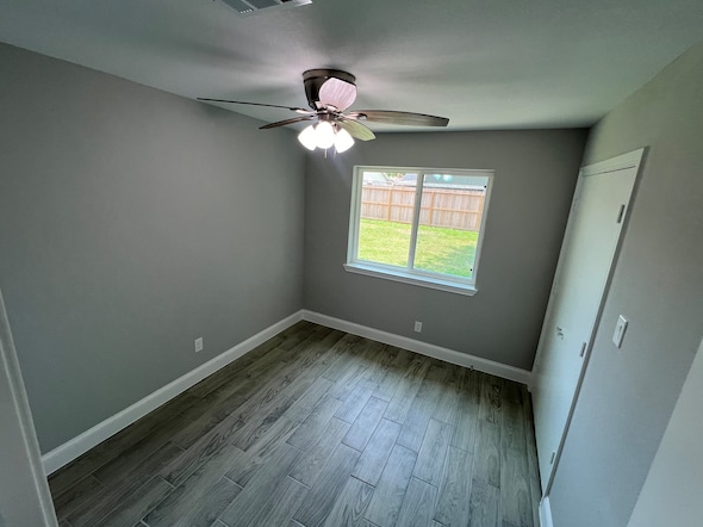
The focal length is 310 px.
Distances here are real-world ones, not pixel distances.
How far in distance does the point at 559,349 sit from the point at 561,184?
133 centimetres

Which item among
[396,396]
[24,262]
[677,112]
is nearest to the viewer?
[677,112]

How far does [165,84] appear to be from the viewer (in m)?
1.88

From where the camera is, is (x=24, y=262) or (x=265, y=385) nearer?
(x=24, y=262)

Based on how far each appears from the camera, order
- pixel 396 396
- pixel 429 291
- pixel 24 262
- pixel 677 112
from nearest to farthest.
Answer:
pixel 677 112, pixel 24 262, pixel 396 396, pixel 429 291

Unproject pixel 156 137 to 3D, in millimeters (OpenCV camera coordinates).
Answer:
(-1305, -841, 2054)

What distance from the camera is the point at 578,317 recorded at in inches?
71.0

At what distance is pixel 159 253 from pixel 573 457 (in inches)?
109

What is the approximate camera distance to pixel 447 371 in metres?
3.05

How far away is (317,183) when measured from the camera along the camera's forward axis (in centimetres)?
351

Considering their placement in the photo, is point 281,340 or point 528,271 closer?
point 528,271

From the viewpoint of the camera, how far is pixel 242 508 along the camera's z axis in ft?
5.53

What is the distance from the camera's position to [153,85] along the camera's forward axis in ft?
6.30

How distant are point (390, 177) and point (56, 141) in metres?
2.60

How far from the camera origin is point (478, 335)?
3.03 meters

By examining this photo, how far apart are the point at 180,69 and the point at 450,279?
2744 millimetres

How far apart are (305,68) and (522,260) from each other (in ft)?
7.65

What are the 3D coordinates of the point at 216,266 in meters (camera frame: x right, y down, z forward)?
(-1.18, 0.03, 2.67)

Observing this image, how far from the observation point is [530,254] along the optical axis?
2692 mm

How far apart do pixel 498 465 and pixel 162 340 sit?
2574 millimetres

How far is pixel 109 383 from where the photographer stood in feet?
6.71

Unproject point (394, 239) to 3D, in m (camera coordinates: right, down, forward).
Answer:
(0.49, -0.27, 3.42)
